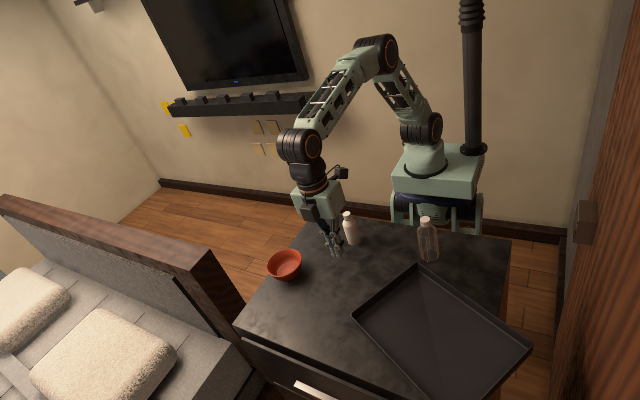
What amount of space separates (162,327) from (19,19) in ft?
9.842

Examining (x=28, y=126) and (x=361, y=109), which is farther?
(x=28, y=126)

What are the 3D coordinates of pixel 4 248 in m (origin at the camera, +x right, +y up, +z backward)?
(-2.656, -0.408, -2.943)

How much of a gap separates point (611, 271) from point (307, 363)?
0.639 metres

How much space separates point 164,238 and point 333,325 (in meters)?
0.771

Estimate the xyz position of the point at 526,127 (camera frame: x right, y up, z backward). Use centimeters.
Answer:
(104.3, 36.6, -176.6)

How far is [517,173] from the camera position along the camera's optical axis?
6.389ft

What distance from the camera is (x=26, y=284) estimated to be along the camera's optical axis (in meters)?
1.887

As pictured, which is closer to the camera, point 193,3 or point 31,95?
point 193,3

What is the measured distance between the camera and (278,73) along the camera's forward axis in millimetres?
2188

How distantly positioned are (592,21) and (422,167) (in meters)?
0.984

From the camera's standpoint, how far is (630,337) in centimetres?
46.8

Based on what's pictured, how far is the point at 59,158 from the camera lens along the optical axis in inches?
126.21

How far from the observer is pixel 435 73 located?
1.809 m

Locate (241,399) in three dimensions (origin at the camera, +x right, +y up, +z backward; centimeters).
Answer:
(-32.8, -83.3, -145.9)

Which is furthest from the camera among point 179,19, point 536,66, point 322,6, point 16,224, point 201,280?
point 179,19

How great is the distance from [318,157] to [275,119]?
200.1 centimetres

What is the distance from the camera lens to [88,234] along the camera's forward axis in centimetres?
146.6

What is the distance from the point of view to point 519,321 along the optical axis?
177.0cm

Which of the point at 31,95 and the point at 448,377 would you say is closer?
the point at 448,377

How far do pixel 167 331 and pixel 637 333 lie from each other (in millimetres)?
1580

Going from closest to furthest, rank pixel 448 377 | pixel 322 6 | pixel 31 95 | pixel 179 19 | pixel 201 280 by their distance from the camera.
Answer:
pixel 448 377 → pixel 201 280 → pixel 322 6 → pixel 179 19 → pixel 31 95

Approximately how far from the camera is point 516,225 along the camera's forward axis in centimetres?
213.3
